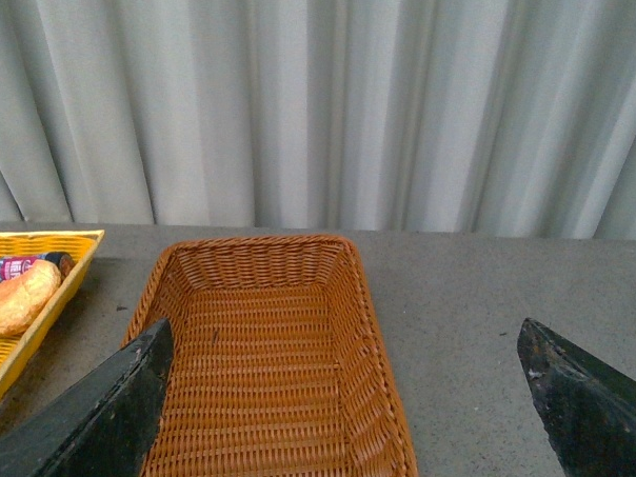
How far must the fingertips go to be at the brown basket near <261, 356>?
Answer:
About 14.5 inches from the brown basket near <261, 356>.
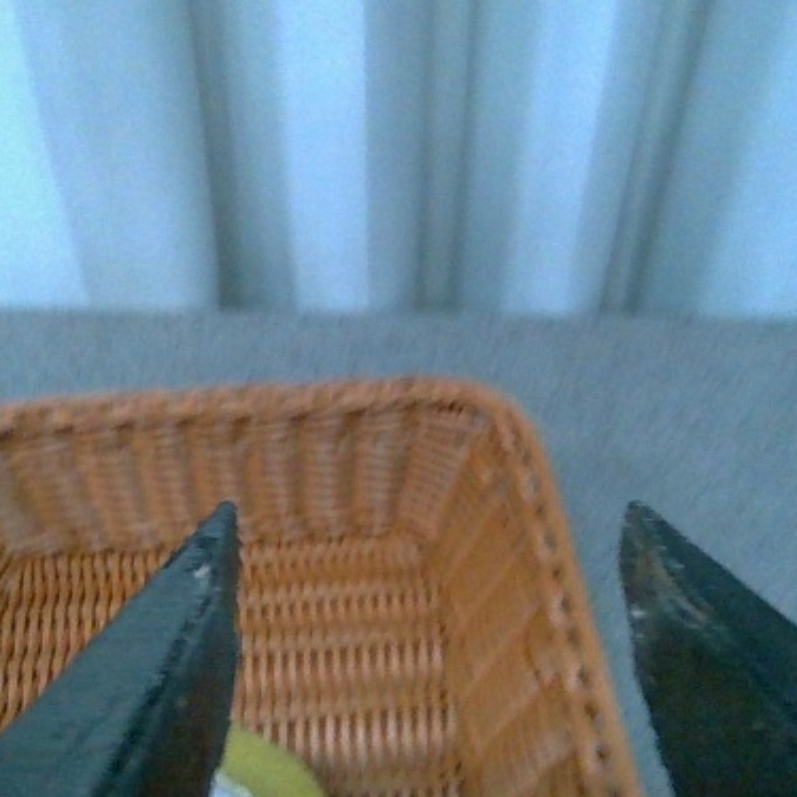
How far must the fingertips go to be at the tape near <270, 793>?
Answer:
About 6.2 inches from the tape near <270, 793>.
